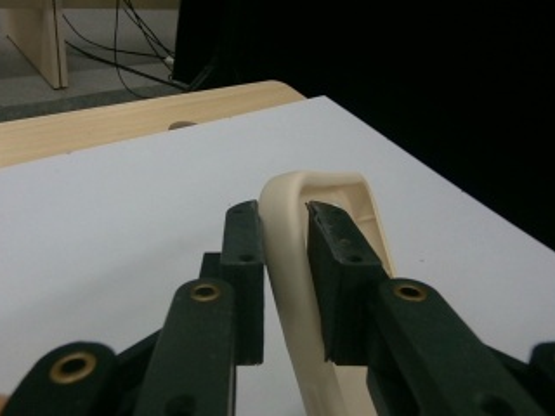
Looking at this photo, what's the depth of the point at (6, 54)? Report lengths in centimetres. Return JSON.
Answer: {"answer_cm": 160.5}
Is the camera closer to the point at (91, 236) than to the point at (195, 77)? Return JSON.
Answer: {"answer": true}
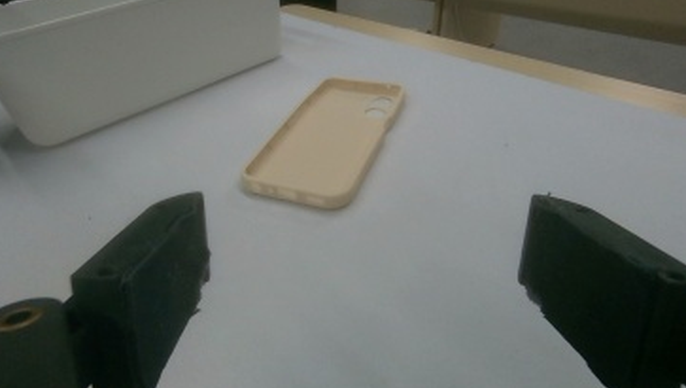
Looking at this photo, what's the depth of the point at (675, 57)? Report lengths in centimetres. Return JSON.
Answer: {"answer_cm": 176.8}
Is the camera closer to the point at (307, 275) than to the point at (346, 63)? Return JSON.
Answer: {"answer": true}
